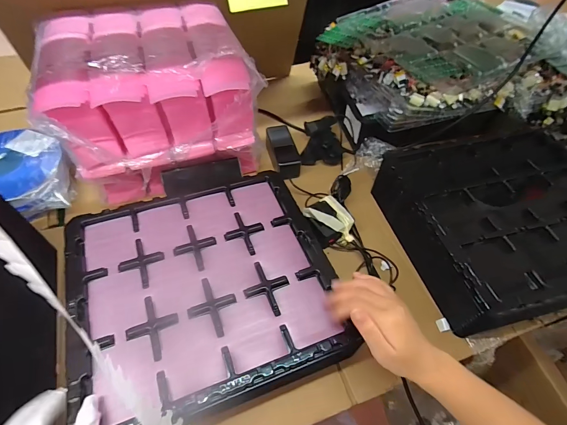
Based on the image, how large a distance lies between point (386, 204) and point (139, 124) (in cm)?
47.7

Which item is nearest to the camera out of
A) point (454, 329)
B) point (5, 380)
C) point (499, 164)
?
point (5, 380)

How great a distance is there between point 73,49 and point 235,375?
0.549 m

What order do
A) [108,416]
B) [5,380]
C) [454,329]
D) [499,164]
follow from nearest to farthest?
[108,416]
[5,380]
[454,329]
[499,164]

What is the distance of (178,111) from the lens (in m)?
0.524

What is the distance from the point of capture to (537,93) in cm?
66.8

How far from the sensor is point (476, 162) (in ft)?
2.072

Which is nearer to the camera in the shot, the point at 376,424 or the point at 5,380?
the point at 5,380

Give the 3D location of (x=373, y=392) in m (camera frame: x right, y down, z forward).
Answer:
(0.131, 0.266, 0.455)

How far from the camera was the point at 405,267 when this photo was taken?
58.4cm

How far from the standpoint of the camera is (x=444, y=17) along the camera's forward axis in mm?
752

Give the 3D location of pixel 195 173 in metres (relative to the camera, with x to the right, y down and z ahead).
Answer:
(-0.201, -0.088, 0.707)

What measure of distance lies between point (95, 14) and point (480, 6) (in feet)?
2.820

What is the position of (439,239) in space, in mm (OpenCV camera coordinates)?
(249, 44, 509)

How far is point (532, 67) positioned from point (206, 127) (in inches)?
27.26

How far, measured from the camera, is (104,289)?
436 mm

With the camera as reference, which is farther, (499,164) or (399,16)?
(399,16)

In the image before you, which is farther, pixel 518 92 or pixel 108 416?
pixel 518 92

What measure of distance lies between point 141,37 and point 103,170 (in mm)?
240

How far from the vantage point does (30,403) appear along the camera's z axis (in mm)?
322

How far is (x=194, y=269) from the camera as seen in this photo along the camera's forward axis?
1.533 feet

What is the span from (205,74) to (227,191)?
192mm

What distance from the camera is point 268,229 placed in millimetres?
523
